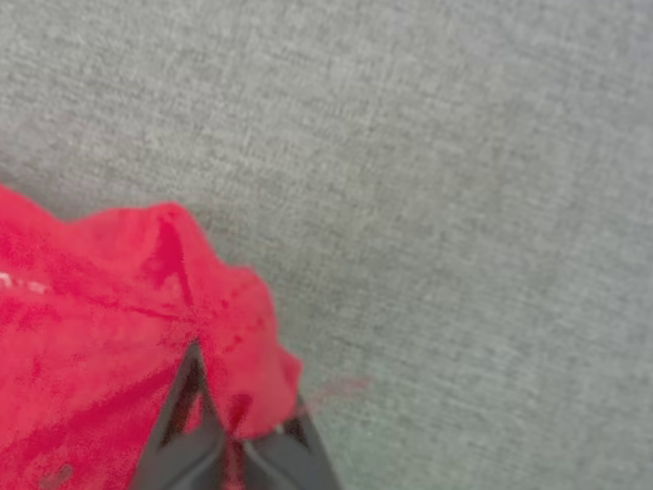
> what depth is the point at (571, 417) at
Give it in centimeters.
13.5 centimeters
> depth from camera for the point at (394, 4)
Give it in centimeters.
14.0 centimeters
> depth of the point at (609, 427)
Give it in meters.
0.136 meters
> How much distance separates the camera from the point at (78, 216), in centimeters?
11.7 centimeters
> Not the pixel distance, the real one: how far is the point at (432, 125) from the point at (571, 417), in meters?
0.068 meters
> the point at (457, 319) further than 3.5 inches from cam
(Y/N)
Y
